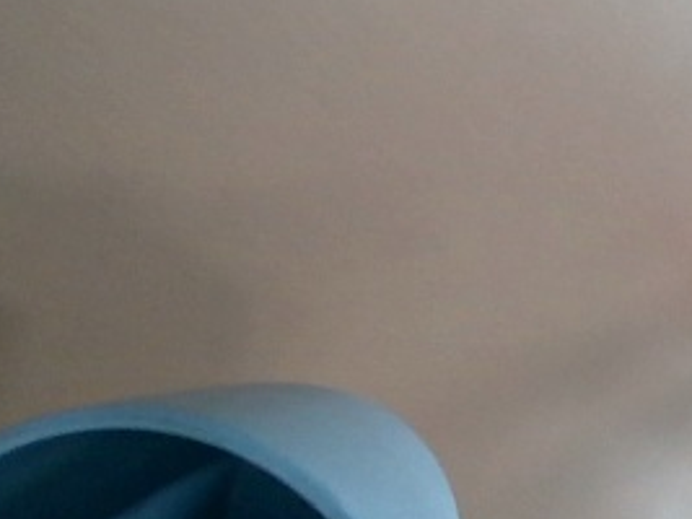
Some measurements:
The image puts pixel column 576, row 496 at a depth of 618 millimeters.
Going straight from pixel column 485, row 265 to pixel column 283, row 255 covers 125 millimeters.
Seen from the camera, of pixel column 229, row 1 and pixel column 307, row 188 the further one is pixel column 307, row 188.
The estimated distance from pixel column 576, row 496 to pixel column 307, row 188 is 379 millimeters.
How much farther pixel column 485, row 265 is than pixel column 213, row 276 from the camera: 118 millimeters.
